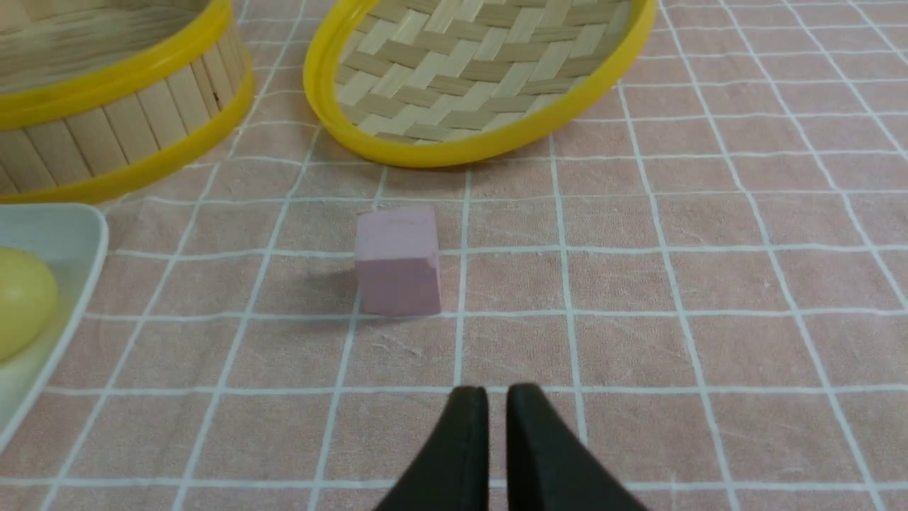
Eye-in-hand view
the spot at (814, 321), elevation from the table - 0.000 metres
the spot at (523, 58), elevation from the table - 0.027 metres
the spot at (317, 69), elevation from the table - 0.019 metres
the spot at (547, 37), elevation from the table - 0.035 metres
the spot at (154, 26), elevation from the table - 0.028 metres
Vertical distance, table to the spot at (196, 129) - 0.016 metres
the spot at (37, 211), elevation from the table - 0.022 metres
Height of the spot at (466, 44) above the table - 0.023 metres
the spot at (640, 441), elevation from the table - 0.000 metres
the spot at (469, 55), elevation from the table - 0.021 metres
